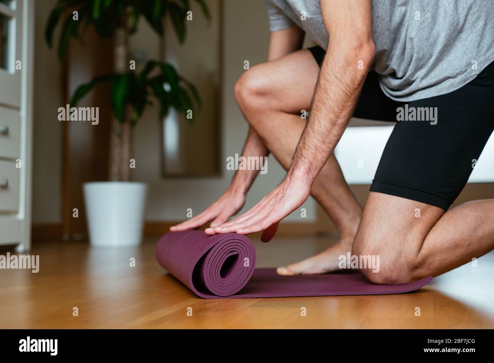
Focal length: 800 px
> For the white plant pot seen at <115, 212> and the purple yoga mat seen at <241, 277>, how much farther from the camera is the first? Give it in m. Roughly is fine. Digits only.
1.5
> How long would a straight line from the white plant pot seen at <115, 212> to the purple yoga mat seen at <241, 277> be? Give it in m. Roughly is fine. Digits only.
1.5
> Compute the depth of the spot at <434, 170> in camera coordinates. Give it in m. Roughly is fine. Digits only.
1.7
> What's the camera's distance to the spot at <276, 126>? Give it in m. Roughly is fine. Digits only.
1.9
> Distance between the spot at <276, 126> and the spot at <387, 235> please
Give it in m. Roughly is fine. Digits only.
0.4
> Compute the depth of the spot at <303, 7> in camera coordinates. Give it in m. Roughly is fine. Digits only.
1.7
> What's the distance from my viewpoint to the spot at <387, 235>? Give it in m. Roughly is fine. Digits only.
1.7
